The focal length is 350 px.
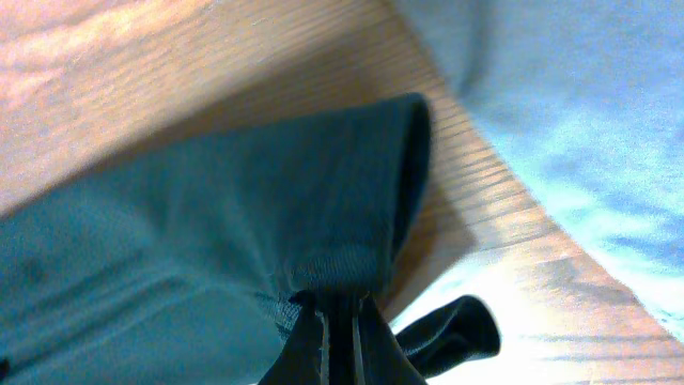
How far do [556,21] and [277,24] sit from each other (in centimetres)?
13.1

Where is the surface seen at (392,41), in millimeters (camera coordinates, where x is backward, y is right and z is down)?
(-171, 27, -74)

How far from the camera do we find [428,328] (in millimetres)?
206

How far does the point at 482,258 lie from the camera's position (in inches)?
7.58

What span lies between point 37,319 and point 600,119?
14.32 inches

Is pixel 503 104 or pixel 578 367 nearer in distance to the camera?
pixel 503 104

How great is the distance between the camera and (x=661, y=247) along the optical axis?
161mm

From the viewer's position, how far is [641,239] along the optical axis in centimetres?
16.2

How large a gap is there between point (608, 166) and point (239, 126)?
0.19 meters

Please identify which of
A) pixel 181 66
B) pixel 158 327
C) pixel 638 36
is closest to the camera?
pixel 638 36

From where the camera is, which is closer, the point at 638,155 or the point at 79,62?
the point at 638,155

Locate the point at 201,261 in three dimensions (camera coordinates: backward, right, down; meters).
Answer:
(-0.212, -0.084, 0.043)

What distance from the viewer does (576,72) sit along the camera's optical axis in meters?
0.16

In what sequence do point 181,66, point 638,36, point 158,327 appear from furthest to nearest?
point 158,327 → point 181,66 → point 638,36

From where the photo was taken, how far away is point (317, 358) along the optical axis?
0.07m

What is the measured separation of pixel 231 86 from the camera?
7.42 inches

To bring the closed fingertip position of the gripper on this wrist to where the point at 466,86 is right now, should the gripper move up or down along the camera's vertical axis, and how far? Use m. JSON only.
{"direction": "up", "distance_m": 0.085}

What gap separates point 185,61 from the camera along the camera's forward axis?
189mm

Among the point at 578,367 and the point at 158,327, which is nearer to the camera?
the point at 578,367

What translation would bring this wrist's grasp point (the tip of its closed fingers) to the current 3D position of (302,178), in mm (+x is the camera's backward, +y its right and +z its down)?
(-85, -18, -42)

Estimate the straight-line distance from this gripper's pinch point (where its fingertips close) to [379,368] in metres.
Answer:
0.04

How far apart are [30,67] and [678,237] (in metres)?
0.35

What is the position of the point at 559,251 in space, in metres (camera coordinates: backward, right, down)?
(-0.185, 0.119, 0.033)

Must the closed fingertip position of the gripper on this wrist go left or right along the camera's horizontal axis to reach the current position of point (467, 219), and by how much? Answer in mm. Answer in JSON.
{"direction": "right", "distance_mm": 70}

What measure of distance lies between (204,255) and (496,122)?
17.8 cm

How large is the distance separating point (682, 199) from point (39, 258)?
1.209 feet

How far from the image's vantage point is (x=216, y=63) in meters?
0.19
